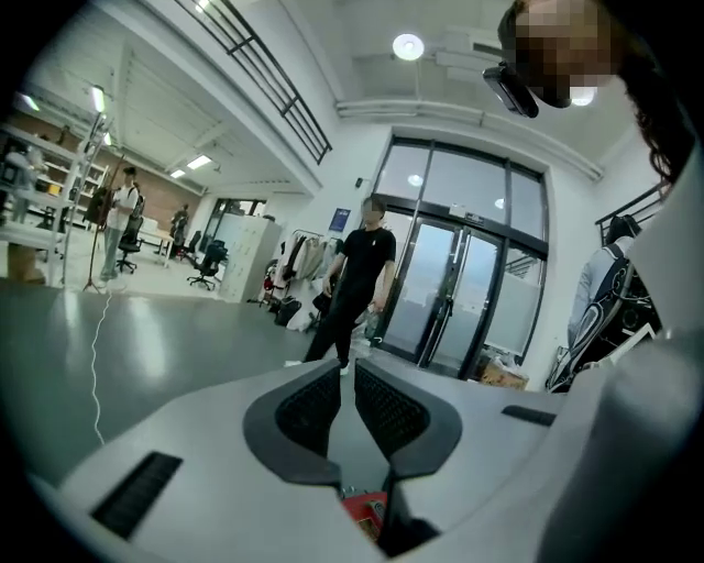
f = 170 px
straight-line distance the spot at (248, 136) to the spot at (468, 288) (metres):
4.06
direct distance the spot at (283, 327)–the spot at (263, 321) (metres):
0.29
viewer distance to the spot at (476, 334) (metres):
2.33
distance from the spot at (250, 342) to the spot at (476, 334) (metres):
3.27
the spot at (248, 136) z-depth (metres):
1.64
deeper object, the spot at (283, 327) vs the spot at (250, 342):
spot at (283, 327)
